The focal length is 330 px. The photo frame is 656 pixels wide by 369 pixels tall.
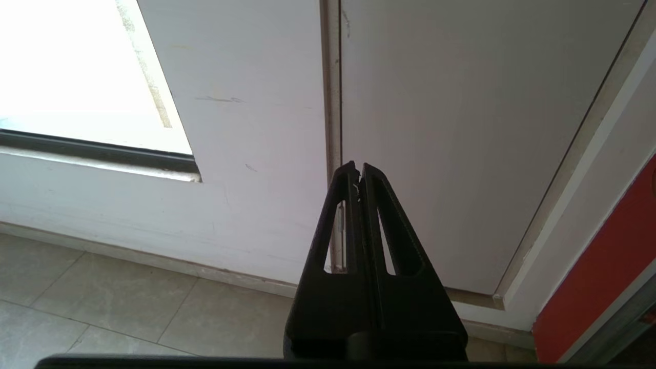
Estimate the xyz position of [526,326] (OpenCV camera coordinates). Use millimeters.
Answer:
(633, 455, 1064)

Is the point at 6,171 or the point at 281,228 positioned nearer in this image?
the point at 281,228

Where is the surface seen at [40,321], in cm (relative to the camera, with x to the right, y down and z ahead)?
(-111.5, 52.4, 126.6)

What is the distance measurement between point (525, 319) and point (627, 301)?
17.54 inches

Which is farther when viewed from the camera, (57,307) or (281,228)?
(57,307)

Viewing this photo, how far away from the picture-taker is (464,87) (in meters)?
0.68

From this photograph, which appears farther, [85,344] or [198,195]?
[85,344]

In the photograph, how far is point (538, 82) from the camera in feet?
2.09

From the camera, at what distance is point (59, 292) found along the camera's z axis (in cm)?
136.1

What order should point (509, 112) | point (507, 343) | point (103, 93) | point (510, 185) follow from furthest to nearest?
point (507, 343) → point (103, 93) → point (510, 185) → point (509, 112)

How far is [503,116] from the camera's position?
69.4cm

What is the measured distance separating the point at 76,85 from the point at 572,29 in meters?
1.27

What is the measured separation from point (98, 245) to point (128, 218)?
1.156 ft

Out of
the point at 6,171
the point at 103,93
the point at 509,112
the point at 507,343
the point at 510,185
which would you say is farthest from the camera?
the point at 6,171

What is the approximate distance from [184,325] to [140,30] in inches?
39.24

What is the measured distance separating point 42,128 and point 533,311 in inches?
69.46

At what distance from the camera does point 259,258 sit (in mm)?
1210

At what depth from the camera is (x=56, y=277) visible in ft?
4.66

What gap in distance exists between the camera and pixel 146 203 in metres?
1.17

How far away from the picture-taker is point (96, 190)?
3.948ft

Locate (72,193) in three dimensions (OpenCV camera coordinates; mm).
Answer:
(-989, 29, 1264)

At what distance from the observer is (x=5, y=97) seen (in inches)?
44.62

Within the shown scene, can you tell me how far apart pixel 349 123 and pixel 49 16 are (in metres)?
0.85
